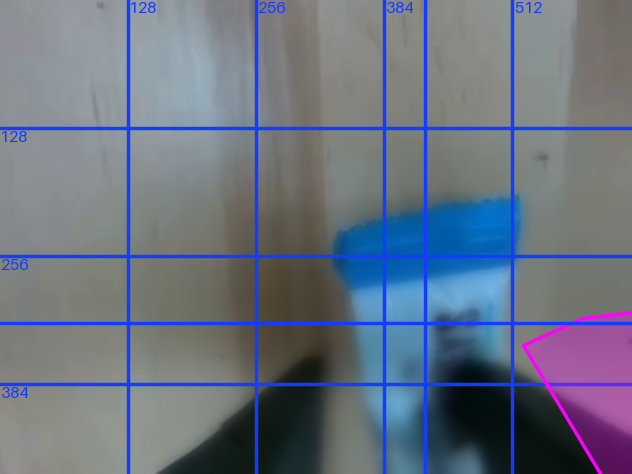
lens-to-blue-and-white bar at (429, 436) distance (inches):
4
